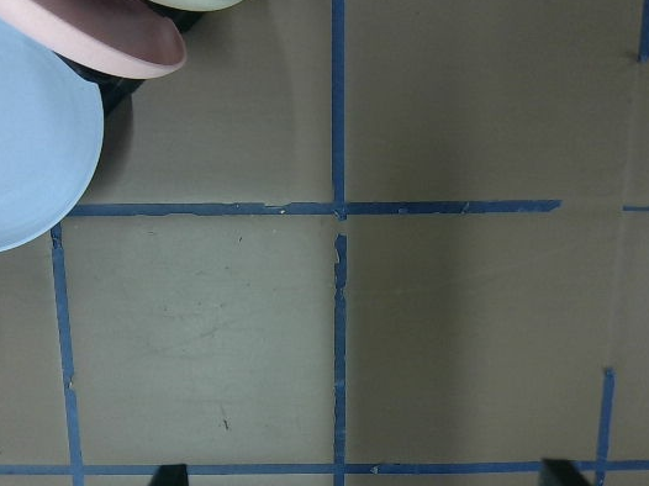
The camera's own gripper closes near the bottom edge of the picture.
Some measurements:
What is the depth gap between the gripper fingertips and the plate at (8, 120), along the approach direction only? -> 30 centimetres
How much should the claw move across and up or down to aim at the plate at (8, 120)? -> 25 centimetres to the left / 14 centimetres up
